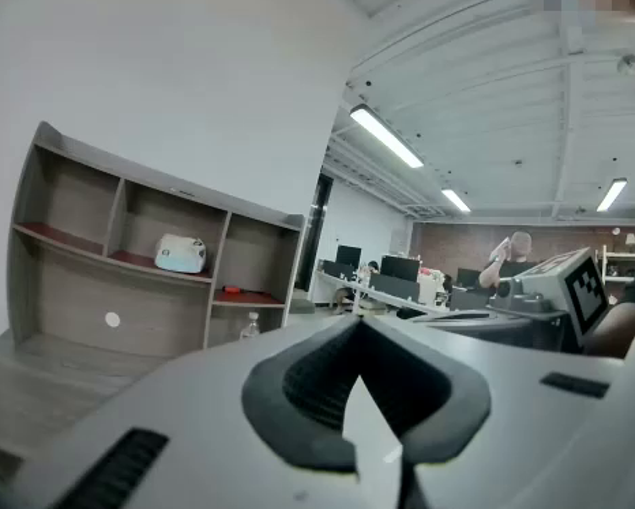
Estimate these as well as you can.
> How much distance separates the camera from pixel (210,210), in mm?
680mm.
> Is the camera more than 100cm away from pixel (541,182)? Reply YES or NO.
YES.
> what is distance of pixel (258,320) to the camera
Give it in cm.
82.3cm.
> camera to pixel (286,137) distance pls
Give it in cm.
77.9cm.
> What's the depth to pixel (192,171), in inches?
24.5in.
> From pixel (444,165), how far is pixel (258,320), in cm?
345.1cm.
